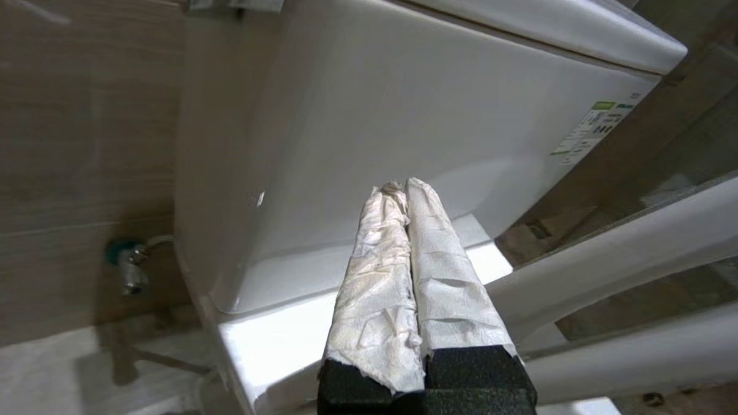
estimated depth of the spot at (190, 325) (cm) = 74.0
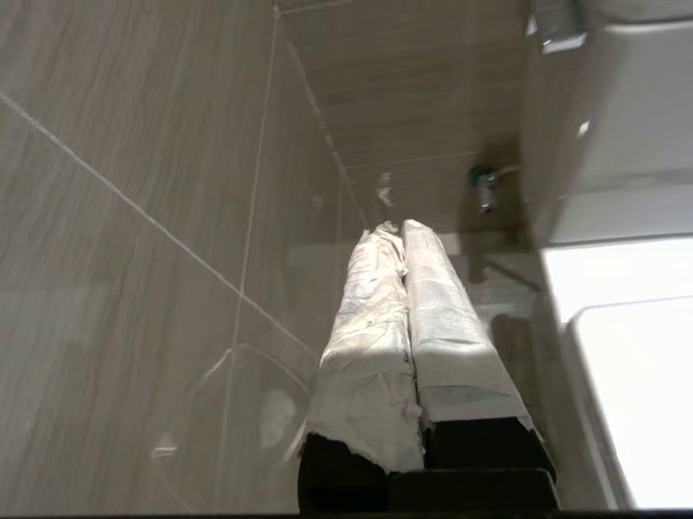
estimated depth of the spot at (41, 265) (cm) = 20.6
